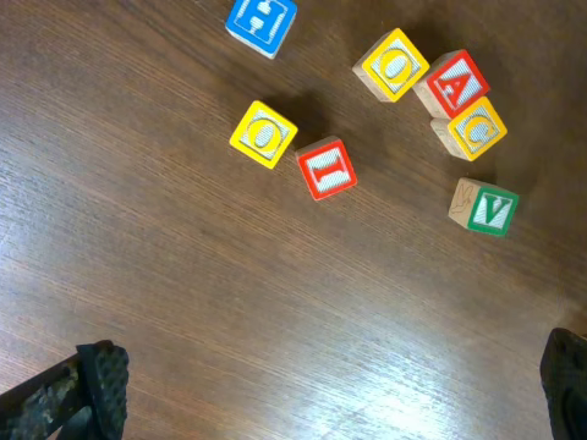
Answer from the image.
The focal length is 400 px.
1. distance camera point [361, 240]
Reply in plain English.
The image puts point [361, 240] at a depth of 0.291m.
2. Are the camera and point [313, 403] separated by more than 0.48m? Write 1 for yes and 0 for no.
0
3. When you look at this photo, can you tell me which of the two, point [290, 366] or point [256, 91], is positioned farther away from the camera that took it? Reply in plain English.
Checking point [290, 366] against point [256, 91], the farther from the camera turns out to be point [290, 366].
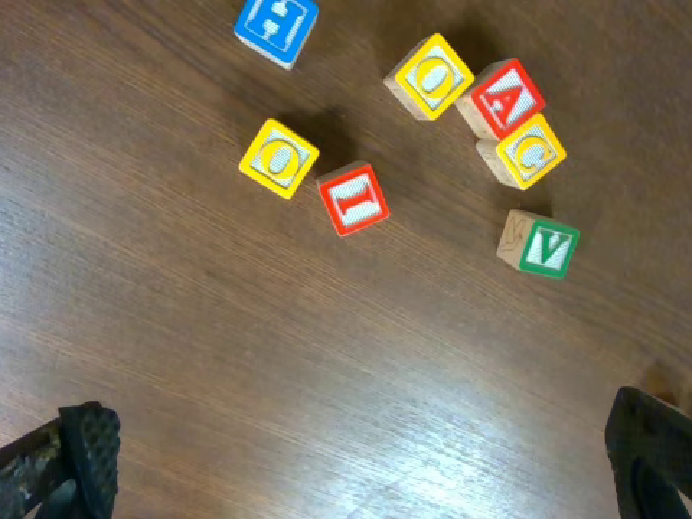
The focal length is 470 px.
4. distance camera point [143, 131]
Reply in plain English.
The image puts point [143, 131] at a depth of 0.254m.
5. Are the camera and point [364, 212] separated by more than 0.3m? Write 1 for yes and 0 for no.
0
6. When you look at this photo, can you tell me which of the two, point [114, 430] or point [15, 426], is positioned farther away from the camera that took it? Reply in plain English.
Checking point [114, 430] against point [15, 426], the farther from the camera turns out to be point [15, 426].
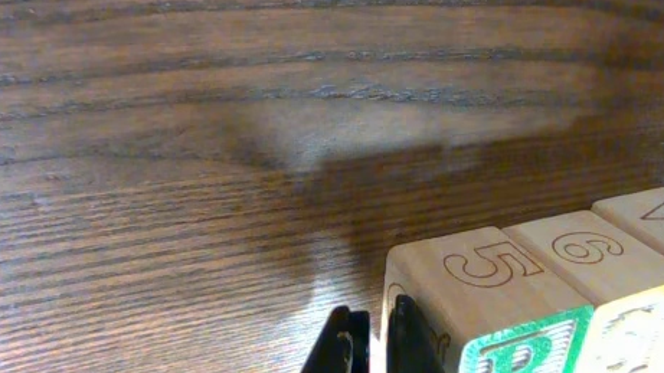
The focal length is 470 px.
7. distance camera point [228, 287]
Reply in plain English.
The image puts point [228, 287] at a depth of 0.096m.
8. Are the camera and point [222, 295] separated by more than 0.13m? Write 1 for yes and 0 for no.
0
9. When you look at this photo, can you tell me which of the two, point [526, 231] or point [41, 100], is positioned farther away from the camera that took it? Reply in plain English.
Checking point [526, 231] against point [41, 100], the farther from the camera turns out to be point [526, 231].
